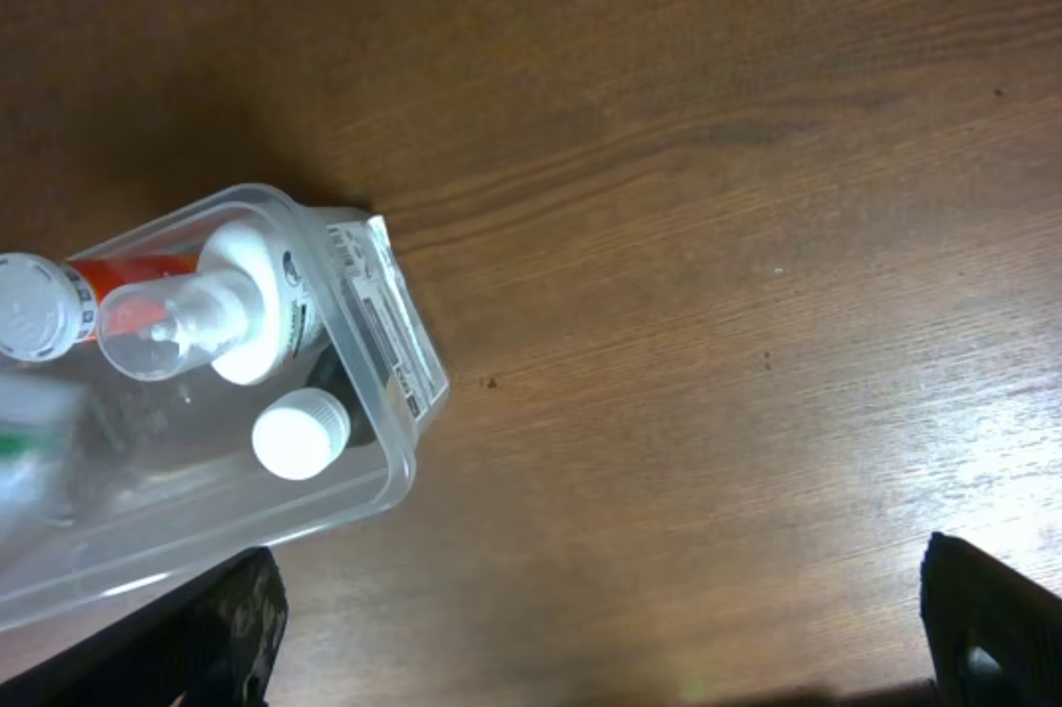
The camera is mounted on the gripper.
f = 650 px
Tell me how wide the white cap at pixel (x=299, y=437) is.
0.035 m or so.
